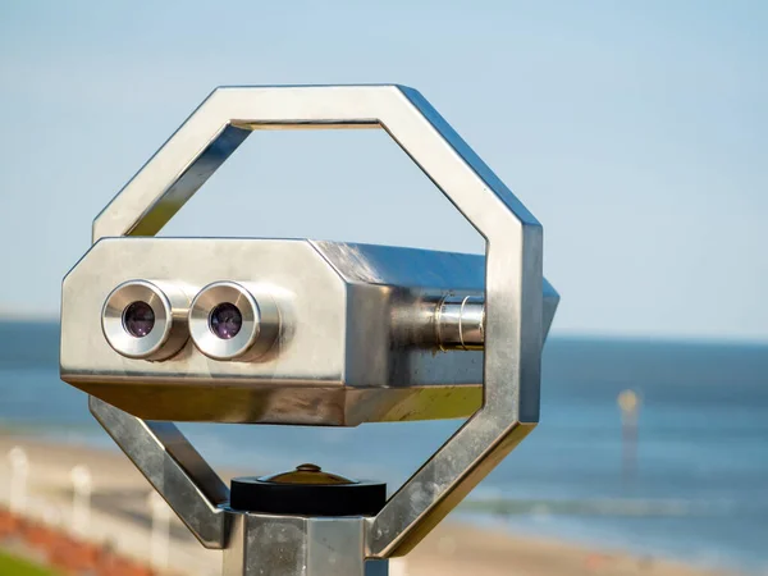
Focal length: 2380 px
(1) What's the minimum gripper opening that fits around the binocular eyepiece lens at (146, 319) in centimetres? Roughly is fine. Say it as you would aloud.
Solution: six centimetres
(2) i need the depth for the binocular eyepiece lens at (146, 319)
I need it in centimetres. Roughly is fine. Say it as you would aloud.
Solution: one hundred eighty-four centimetres
